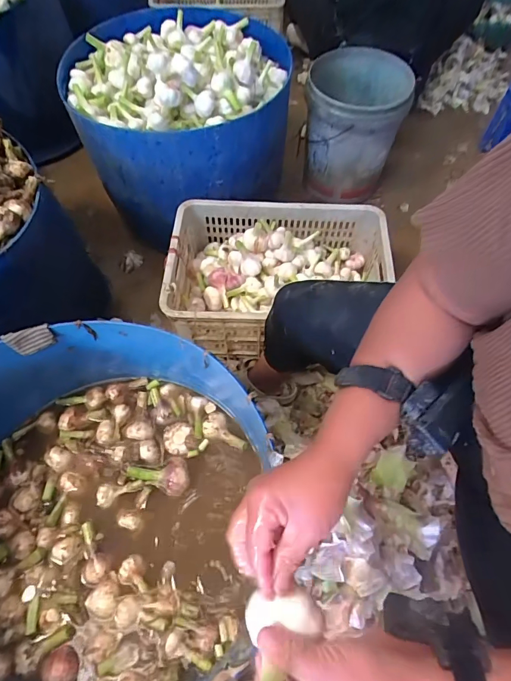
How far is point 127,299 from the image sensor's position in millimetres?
1301

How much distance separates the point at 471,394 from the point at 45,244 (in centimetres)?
105.1

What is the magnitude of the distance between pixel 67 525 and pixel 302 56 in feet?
6.800

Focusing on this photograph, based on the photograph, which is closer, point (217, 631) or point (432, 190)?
point (217, 631)

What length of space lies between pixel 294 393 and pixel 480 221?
0.824 metres

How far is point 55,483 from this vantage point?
2.545 ft

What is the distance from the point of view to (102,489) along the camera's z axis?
0.772 m

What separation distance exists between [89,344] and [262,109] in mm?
672

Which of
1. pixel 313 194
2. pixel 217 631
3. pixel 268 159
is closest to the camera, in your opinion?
pixel 217 631

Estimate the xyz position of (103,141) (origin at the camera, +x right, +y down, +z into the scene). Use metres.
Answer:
(-0.378, -0.495, 0.993)

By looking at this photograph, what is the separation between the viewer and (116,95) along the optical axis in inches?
40.97

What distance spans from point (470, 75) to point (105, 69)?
4.692 ft

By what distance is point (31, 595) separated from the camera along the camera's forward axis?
0.679m

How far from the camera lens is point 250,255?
1044 millimetres

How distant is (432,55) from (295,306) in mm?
1370

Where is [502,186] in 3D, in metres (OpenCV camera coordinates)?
(0.160, -0.100, 0.257)

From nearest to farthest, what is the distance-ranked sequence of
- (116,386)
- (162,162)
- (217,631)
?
(217,631) → (116,386) → (162,162)

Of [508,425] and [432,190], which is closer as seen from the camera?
[508,425]

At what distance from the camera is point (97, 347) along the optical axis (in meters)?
0.761

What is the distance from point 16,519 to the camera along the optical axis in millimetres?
747

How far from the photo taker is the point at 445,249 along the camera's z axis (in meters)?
0.310

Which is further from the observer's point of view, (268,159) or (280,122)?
(268,159)

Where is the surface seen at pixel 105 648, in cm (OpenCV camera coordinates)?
(-24.2, 49.7, 64.2)
